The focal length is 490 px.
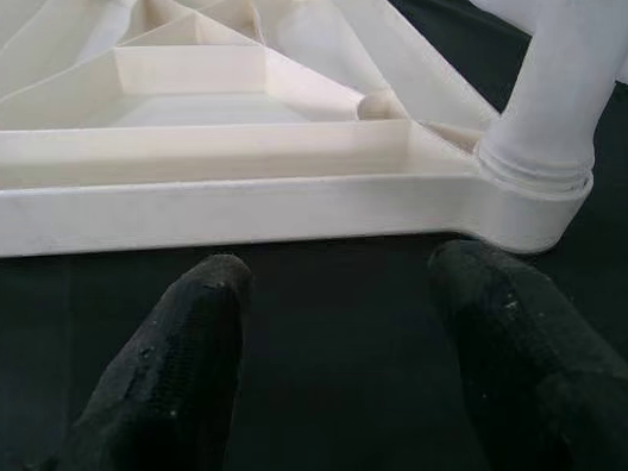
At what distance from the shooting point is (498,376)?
0.232ft

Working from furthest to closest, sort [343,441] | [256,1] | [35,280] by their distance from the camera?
[256,1] → [35,280] → [343,441]

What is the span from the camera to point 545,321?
6.7 cm

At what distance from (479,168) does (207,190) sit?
0.12m

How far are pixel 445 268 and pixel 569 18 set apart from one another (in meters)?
0.14

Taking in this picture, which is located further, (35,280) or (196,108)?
(196,108)

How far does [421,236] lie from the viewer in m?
0.23

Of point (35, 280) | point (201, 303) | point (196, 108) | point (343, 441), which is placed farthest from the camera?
point (196, 108)

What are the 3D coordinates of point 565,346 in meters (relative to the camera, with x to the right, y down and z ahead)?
(0.033, 0.014, 0.063)

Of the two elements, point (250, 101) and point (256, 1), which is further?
point (256, 1)

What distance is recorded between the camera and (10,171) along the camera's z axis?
21.8 centimetres

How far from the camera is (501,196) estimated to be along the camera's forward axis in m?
0.22

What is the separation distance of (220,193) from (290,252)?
0.04 m

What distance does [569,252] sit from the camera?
0.23 metres

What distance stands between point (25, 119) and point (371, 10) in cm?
33.3

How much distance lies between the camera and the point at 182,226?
0.21 meters

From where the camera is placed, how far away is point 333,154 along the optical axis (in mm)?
242

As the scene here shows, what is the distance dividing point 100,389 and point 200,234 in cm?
15.5

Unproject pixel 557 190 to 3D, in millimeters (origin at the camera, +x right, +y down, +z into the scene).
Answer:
(109, -20, 217)

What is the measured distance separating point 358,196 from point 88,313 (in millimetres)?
121

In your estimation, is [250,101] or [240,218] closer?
[240,218]

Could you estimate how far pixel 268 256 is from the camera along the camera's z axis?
213 millimetres

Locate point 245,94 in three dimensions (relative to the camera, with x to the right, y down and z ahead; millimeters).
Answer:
(-46, -95, 320)
